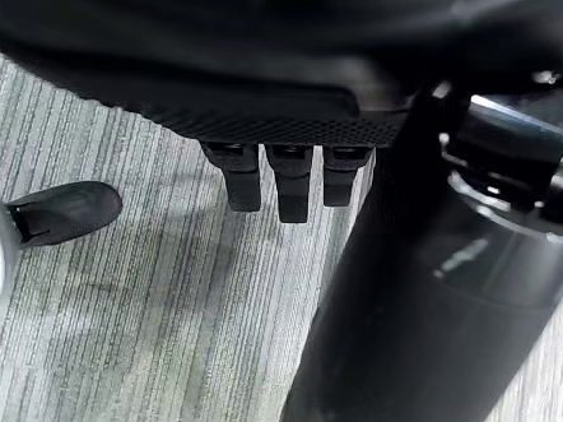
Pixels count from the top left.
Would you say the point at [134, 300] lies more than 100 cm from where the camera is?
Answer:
No
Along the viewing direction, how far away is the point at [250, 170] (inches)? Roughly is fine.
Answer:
6 in
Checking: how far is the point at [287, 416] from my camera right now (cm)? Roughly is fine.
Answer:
9 cm
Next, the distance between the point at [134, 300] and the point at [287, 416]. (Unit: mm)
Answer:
524 mm
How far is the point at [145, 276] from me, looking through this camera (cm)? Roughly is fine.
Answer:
57 cm
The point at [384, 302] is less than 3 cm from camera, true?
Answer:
No
